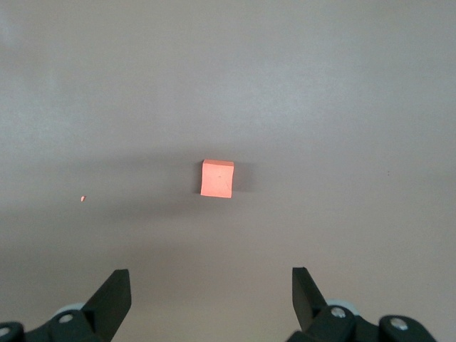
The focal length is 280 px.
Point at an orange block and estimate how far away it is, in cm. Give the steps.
Position in the image: (217, 171)
Opposite edges: (202, 177), (232, 180)
Apparent size = sqrt((232 - 202)^2 + (180 - 177)^2) = 30 px
Real size: about 5.6 cm
Distance = focal length * real size / apparent size = 280 * 5.6 / 30 = 52.3 cm
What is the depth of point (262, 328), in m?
0.640
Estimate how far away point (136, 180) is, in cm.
58.2
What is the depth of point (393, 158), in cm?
57.2
